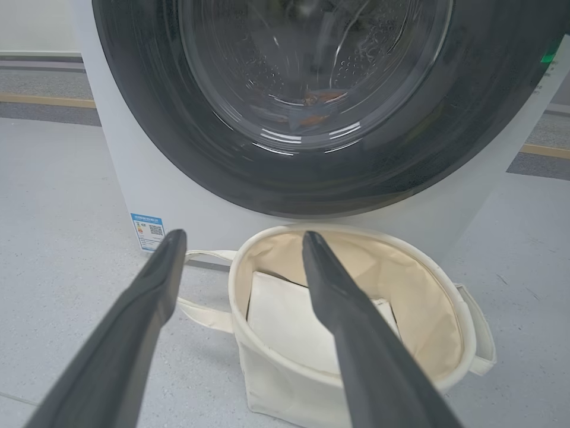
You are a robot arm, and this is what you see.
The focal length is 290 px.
Q1. Estimate how far from the lens the spot at pixel x=61, y=302 is.
A1. Depth: 22.3 in.

Q2. Is the spot at pixel x=262, y=353 further back in the scene than the washing machine at x=160, y=195? (Y/N)
A2. N

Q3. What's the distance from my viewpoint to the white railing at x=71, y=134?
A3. I can't tell, because I don't see any white railing.

